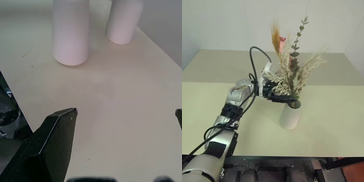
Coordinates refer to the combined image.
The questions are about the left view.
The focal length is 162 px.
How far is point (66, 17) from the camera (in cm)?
27.9
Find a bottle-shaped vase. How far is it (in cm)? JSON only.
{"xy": [124, 19], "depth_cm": 39.6}
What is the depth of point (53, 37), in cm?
32.3
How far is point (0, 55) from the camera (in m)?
0.34
